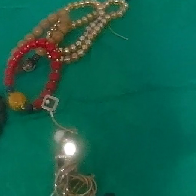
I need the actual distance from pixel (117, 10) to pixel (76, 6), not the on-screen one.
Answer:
Approximately 5.2 cm
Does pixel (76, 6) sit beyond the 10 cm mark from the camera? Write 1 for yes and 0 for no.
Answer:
1
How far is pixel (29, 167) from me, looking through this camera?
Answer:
Approximately 18.1 cm
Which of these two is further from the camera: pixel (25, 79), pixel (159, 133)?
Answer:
Pixel (25, 79)
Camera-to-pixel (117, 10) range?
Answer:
Approximately 24.7 cm
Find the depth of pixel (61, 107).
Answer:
Approximately 20.4 cm
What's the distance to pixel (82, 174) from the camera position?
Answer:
Approximately 16.9 cm
